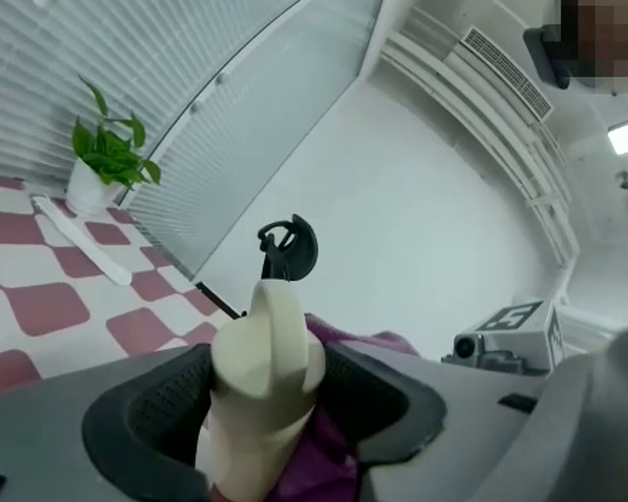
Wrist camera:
Depth to point 351,238, please. (Unit: metres) About 1.714 m.
How far apart, point to point, are point 351,188 and point 223,146, in metres? I get 1.169 m.
does point 223,146 exceed 2 m in distance from the camera
(yes/no) no
which is deeper point 99,131 or point 283,407 Point 99,131 is further away.
In three-dimensional space, how far apart are point 99,131 and point 82,187, in metres? About 0.104 m apart.
